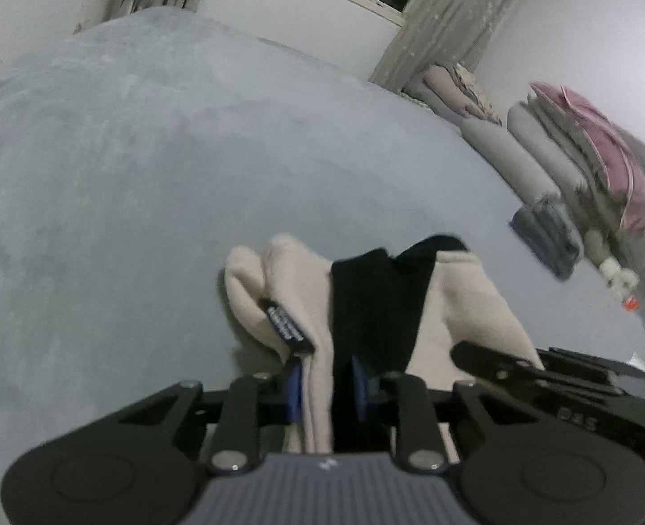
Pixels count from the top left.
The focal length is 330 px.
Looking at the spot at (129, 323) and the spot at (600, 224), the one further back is the spot at (600, 224).
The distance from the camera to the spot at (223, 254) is 0.21 meters.
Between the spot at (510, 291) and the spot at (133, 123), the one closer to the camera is the spot at (133, 123).
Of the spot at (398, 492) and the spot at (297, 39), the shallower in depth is the spot at (398, 492).
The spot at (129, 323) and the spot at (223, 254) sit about 0.08 meters from each other.
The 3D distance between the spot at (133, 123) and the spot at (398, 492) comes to 0.35 meters.
